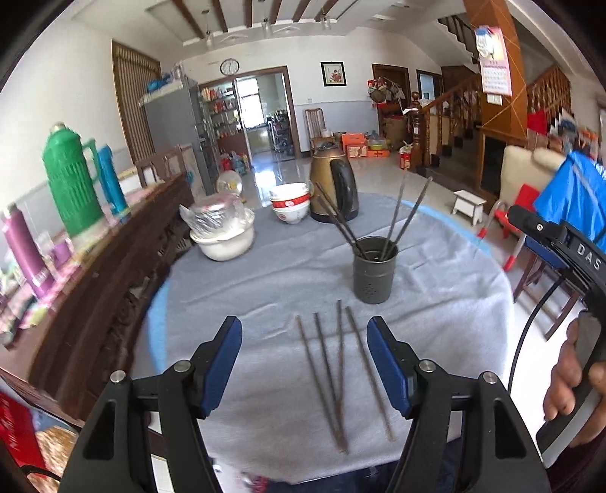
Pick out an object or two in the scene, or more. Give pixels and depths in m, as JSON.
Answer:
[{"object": "dark grey cylindrical holder", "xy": [374, 270], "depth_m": 0.364}, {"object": "cloth", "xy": [265, 288], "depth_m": 0.490}]

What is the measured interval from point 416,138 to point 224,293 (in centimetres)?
332.8

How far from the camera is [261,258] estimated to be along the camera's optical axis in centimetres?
58.3

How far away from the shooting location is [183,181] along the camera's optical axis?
85.1cm

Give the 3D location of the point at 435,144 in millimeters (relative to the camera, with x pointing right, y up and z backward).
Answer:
(1891, 1656, -2614)

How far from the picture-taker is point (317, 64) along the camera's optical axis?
337.4cm

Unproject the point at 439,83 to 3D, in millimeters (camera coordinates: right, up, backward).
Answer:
(3367, 4336, -3683)

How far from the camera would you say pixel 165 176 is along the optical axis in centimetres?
137.4

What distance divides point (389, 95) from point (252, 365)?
5600 millimetres

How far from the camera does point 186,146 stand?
199.2 cm

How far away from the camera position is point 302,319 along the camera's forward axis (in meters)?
0.408

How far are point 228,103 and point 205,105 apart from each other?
23.49 inches

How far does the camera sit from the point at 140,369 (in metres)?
0.354

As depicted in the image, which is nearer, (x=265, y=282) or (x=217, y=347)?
(x=217, y=347)

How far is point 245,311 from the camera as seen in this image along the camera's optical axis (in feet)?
1.447

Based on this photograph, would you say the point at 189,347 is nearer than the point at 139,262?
Yes

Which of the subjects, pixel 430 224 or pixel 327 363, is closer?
pixel 327 363

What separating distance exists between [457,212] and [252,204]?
223.1cm
